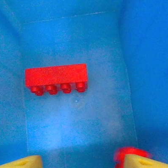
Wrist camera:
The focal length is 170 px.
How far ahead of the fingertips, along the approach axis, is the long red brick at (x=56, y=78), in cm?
9 centimeters
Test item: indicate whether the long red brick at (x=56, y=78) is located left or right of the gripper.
left
